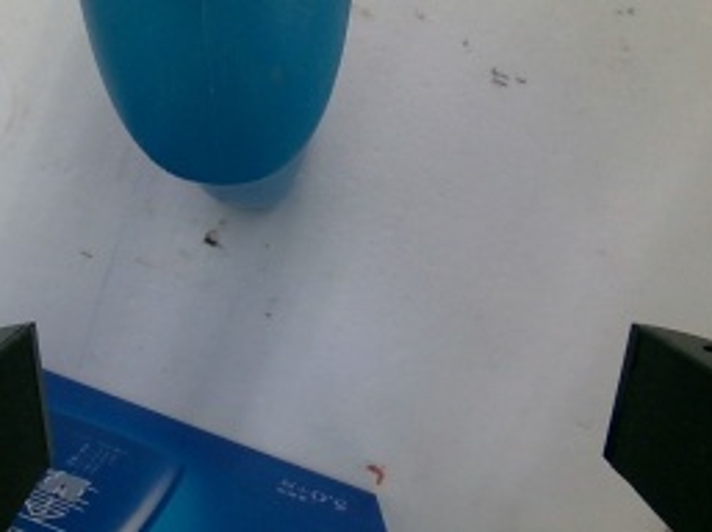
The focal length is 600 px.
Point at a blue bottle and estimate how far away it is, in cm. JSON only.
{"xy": [220, 67], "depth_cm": 10.3}
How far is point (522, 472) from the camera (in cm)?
29.0
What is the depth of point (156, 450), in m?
0.248
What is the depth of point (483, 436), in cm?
28.7
